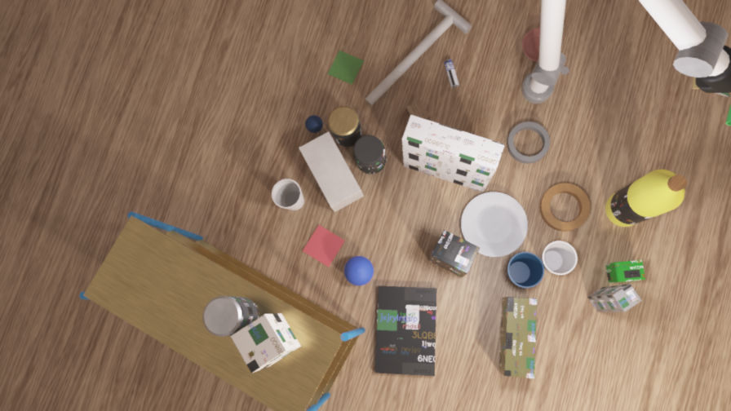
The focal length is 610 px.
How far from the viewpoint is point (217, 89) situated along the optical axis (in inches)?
63.43

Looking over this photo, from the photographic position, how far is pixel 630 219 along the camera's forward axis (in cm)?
138.1

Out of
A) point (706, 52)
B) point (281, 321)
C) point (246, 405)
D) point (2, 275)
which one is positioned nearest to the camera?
point (706, 52)

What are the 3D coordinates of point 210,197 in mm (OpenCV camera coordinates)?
(-399, -20, 1562)

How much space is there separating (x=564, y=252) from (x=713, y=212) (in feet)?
1.234

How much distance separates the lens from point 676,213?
1.464m

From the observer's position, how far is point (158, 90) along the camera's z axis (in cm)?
162.4

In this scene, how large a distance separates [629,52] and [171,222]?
1.242m

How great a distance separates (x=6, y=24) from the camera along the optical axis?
169.3 centimetres

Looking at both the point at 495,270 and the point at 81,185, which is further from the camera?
the point at 81,185

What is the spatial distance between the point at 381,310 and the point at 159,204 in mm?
633

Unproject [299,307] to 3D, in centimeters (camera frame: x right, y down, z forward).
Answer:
(-14.2, 21.8, 129.7)

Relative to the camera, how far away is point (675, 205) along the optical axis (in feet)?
4.033

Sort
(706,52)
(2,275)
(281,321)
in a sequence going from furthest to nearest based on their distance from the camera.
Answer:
1. (2,275)
2. (281,321)
3. (706,52)

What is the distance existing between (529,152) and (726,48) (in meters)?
0.573

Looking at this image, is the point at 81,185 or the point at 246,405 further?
the point at 81,185

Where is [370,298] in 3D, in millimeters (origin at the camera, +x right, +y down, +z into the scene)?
(13, 226, 1486)

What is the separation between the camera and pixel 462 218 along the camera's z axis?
1.483 meters

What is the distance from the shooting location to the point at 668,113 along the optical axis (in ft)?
4.942

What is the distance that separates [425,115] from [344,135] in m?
0.218

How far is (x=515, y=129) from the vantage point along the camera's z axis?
4.939 ft

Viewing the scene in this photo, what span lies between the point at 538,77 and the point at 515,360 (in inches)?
25.41

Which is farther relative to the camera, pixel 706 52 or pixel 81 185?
pixel 81 185
